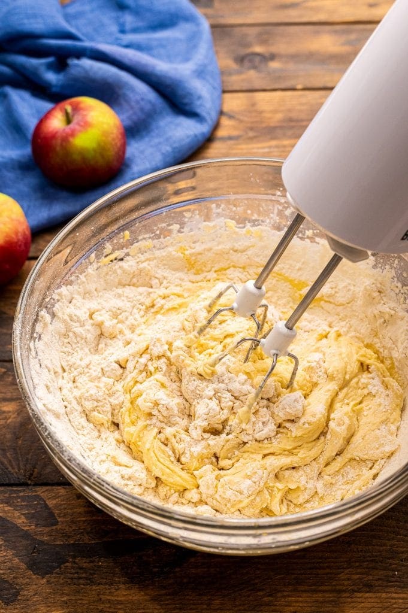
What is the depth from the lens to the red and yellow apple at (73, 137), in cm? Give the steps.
Edge pixels: (31, 142), (126, 142)
Real span parallel to the image plane ≈ 6.4 cm
Apparent span = 126 - 31 = 95 px
Focal length ≈ 1520 px
Depth = focal length × real span / apparent span = 1520 × 6.4 / 95 = 102.4 cm
